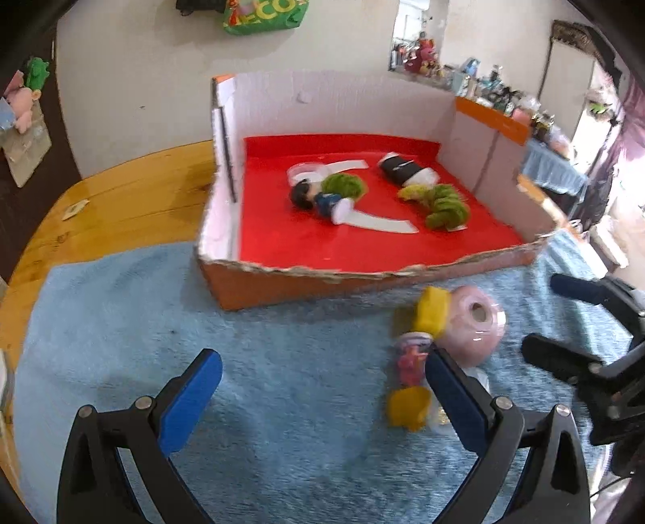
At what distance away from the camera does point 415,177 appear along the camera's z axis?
0.23m

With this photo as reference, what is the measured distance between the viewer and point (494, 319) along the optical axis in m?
0.12

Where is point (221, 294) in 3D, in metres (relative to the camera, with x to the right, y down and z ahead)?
(-0.053, 0.008, 0.123)

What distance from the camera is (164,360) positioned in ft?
0.38

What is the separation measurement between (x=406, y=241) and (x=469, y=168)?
0.18 metres

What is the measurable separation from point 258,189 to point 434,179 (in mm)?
181

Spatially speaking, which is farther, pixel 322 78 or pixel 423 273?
pixel 322 78

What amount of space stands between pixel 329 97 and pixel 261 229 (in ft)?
0.59

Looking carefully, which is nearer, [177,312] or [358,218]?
[177,312]

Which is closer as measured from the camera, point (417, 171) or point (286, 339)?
point (286, 339)

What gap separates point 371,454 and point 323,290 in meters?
0.09

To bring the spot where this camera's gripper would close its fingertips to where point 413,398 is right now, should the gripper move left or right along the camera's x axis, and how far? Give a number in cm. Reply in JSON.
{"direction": "right", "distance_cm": 4.3}

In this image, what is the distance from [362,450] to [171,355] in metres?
0.11

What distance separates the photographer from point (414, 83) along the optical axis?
218mm

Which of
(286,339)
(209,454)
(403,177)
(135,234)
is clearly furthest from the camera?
(403,177)

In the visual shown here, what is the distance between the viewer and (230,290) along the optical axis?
120 millimetres

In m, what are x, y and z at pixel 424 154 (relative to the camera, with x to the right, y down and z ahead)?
(0.144, -0.175, 0.297)

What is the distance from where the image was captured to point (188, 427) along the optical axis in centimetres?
6.7

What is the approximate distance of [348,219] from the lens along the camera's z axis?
0.20 metres

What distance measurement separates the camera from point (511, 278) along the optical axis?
0.17 m

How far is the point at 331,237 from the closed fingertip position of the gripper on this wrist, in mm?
82

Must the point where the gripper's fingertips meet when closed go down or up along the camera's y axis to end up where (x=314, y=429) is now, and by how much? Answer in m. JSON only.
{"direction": "down", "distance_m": 0.037}

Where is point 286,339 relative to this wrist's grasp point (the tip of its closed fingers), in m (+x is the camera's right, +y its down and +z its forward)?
(-0.020, -0.001, 0.002)

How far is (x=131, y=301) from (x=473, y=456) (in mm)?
236

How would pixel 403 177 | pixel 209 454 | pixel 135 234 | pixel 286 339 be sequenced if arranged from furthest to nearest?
1. pixel 403 177
2. pixel 135 234
3. pixel 286 339
4. pixel 209 454

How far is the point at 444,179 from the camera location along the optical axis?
0.878 feet

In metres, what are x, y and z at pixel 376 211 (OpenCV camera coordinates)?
(0.047, -0.058, 0.207)
